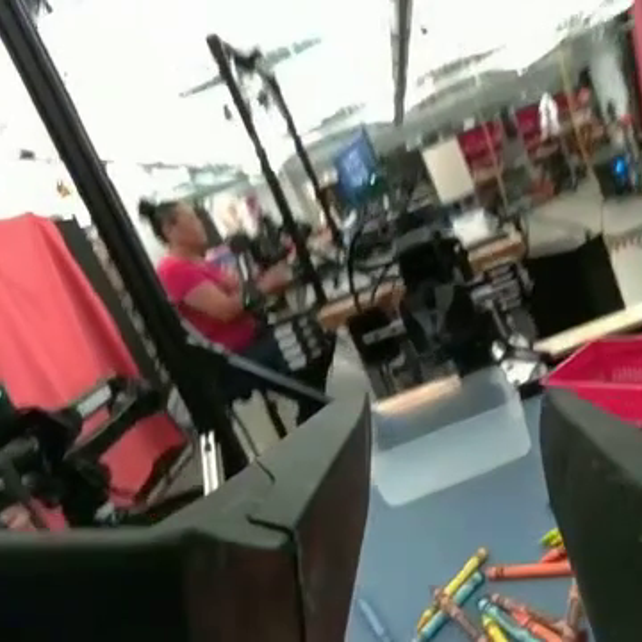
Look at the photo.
If the end effector wanted to touch the brown crayon at (523, 571), how should it shift along each of its own axes (mm)? Count left and up and forward as positive.

[-77, -280, 253]

